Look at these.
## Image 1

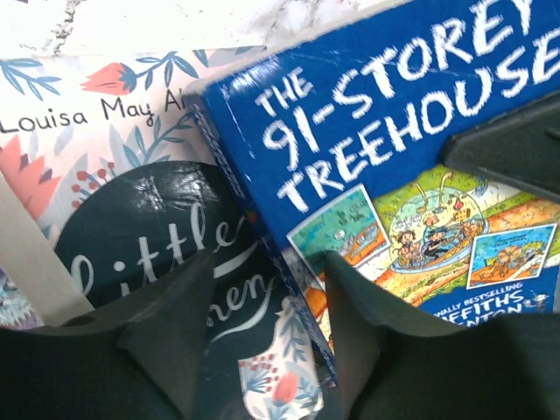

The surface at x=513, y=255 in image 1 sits 17.0 cm from the camera.
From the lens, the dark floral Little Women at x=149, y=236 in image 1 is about 13.4 cm away.
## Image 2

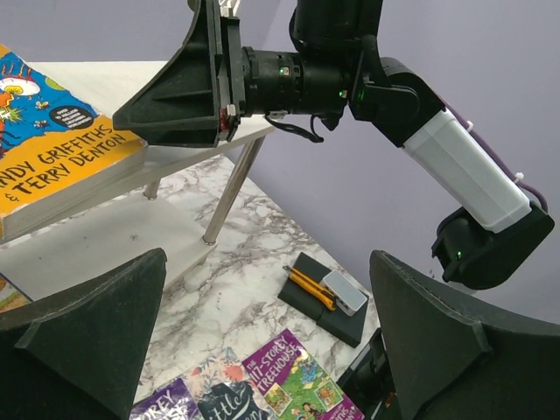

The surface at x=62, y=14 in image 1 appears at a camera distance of 13.7 cm.
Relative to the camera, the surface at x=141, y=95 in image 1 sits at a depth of 12.4 cm.
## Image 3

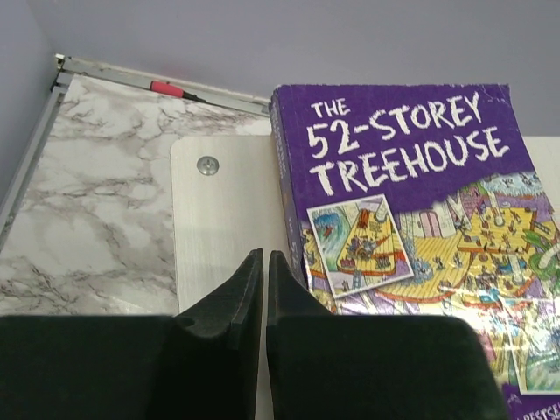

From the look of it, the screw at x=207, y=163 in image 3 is 18.9 cm from the camera.
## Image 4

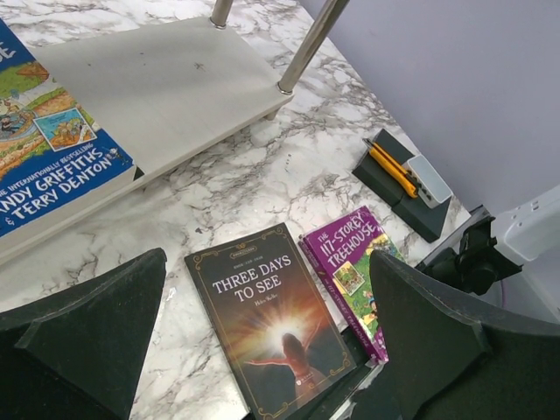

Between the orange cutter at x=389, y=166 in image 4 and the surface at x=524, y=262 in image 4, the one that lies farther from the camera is the orange cutter at x=389, y=166 in image 4.
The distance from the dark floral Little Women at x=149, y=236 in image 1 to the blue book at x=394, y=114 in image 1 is 10.3 cm.
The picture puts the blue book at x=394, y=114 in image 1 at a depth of 12.3 cm.
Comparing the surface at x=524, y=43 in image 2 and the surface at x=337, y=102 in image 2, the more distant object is the surface at x=524, y=43 in image 2.
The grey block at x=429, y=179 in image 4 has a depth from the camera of 66.8 cm.
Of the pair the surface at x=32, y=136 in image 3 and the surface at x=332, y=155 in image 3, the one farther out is the surface at x=32, y=136 in image 3.
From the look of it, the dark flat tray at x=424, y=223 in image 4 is 62.9 cm from the camera.
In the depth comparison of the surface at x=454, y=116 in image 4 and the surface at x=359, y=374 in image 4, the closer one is the surface at x=359, y=374 in image 4.
